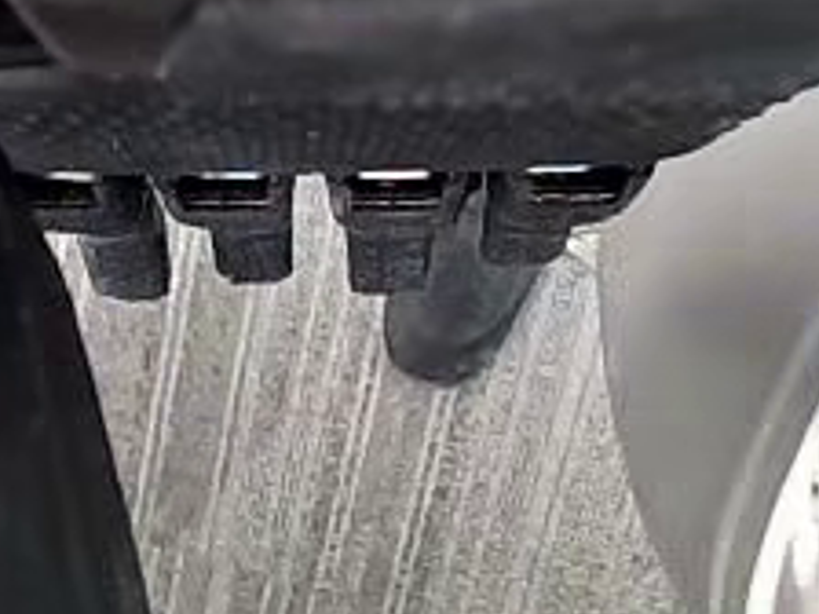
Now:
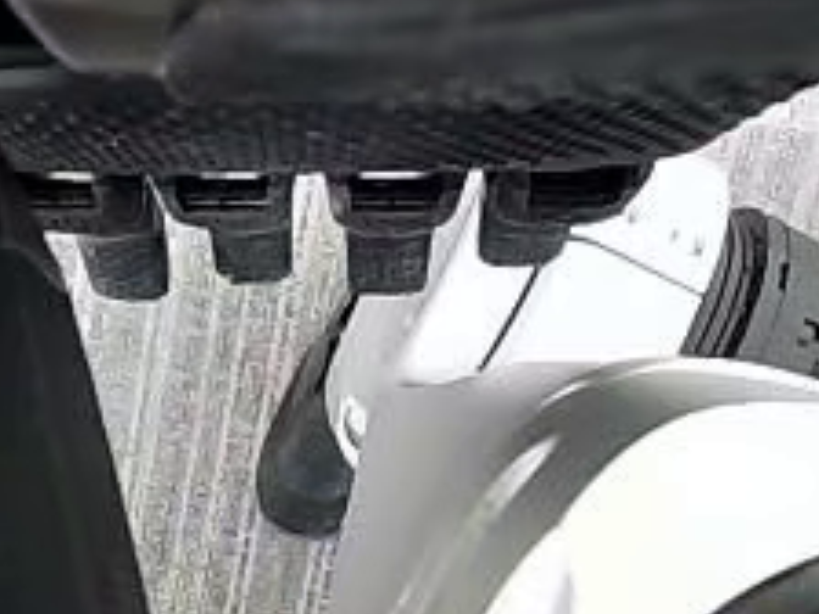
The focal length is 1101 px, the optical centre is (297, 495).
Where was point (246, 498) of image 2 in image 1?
[379, 336]
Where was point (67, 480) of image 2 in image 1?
on the gripper
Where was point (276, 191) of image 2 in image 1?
on the gripper
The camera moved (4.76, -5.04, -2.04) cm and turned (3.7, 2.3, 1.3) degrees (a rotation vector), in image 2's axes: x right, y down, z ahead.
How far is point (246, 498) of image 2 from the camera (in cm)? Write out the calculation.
Same point in image 1: (379, 336)
Lens distortion: small
Corrected for the turn = (379, 336) rotated by (-3.7, -2.3, -1.3) degrees = (331, 407)
Disparity in y = 407 - 498 = -91 px
Pixels from centre = 407 - 495 = -88 px
Depth = (focal length · move down - pixels from centre · move ahead) / disparity = (1101 · (-5.04) - (-88) · (-2.04)) / (-91) = (-5549.04 - 179.52) / (-91) = -5728.56 / (-91) = 63.0 cm
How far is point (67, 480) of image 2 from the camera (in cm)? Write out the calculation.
Same point in image 1: it moves with the camera, so can't triangulate
Depth ≈ 6.6 cm
